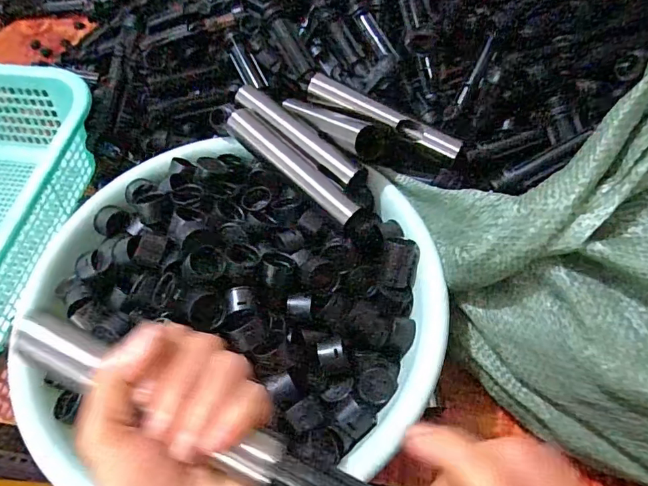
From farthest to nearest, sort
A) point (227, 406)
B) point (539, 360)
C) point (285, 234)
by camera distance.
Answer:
point (285, 234) → point (539, 360) → point (227, 406)

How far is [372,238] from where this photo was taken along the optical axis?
1.200ft

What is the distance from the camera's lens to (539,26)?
0.400 meters

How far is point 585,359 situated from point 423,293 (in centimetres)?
10.7

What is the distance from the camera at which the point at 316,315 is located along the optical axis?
13.24 inches

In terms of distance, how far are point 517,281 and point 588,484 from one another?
165 millimetres

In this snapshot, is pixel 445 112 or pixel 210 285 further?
pixel 445 112

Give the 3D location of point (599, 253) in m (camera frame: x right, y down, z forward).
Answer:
(0.159, 0.006, 0.277)

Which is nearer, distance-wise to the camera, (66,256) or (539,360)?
(539,360)

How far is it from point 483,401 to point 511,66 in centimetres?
28.0

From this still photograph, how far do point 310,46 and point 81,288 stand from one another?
30.6 cm

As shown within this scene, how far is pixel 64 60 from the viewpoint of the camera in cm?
58.8

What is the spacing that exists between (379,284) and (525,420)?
0.143 m

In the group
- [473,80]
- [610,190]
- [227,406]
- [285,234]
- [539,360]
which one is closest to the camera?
[227,406]

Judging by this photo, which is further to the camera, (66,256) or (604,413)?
(66,256)

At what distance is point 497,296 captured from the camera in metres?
0.333

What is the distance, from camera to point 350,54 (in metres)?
0.453

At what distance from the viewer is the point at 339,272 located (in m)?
0.350

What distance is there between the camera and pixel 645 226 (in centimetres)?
28.2

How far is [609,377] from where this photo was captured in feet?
0.907

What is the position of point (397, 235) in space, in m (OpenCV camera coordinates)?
(0.057, -0.006, 0.375)

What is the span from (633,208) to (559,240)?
0.053 meters

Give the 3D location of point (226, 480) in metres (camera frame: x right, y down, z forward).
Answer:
(-0.042, 0.102, 0.206)
